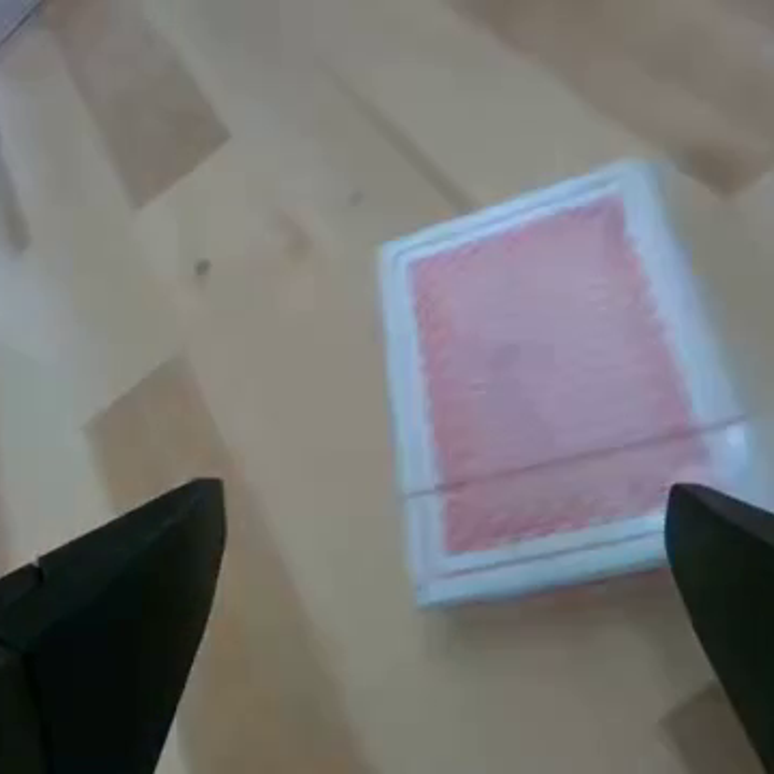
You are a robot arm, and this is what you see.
fingertips to the deck at [555, 398], forward component along the tool axis only? Roughly is fine.
Answer:
~2 inches
Figure out whether the deck at [555, 398] lies left or right of the hand.
Answer:
Right
